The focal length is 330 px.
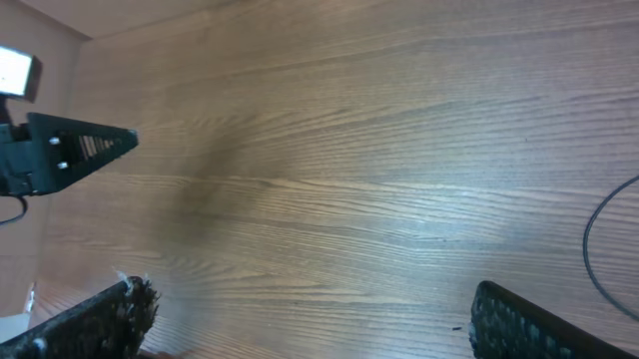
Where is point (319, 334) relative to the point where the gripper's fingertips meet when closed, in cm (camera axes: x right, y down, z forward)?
(0.6, 20.5, 39.9)

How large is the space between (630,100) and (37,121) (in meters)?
0.60

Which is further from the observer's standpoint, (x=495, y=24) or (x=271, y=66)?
(x=271, y=66)

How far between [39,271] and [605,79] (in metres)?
1.24

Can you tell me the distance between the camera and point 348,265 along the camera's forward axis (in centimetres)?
49.0

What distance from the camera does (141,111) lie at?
0.76 meters

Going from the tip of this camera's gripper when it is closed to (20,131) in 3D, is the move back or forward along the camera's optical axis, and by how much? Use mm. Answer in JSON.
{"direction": "forward", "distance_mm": 178}

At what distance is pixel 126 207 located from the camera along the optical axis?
0.73 meters

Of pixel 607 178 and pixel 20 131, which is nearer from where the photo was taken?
pixel 20 131

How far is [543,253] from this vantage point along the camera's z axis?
1.271 feet

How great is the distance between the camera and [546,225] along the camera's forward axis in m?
0.39

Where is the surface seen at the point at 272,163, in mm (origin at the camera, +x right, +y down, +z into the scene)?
(-79, -27, 577)

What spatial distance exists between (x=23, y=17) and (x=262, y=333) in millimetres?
963

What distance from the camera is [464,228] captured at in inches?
16.88

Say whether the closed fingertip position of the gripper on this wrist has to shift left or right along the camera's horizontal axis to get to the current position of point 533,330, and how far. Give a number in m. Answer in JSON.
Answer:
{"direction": "right", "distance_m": 0.047}

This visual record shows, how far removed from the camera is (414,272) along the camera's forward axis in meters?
0.45

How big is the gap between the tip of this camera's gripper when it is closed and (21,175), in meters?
0.31

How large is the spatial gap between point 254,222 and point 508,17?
50.0 cm

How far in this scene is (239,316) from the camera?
560 mm

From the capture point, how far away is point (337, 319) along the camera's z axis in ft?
1.59

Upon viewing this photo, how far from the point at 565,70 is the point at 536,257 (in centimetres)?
23.9

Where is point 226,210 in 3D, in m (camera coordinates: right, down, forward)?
(-0.169, 0.062, 0.606)

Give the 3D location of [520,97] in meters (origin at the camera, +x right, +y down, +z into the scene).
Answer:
(0.269, -0.106, 0.423)

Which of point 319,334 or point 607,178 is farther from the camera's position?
point 319,334

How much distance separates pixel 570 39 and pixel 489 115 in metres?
0.13

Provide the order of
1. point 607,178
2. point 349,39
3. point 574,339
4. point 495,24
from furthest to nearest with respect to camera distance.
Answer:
point 349,39
point 495,24
point 607,178
point 574,339

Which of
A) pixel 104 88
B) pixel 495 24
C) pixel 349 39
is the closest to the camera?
pixel 495 24
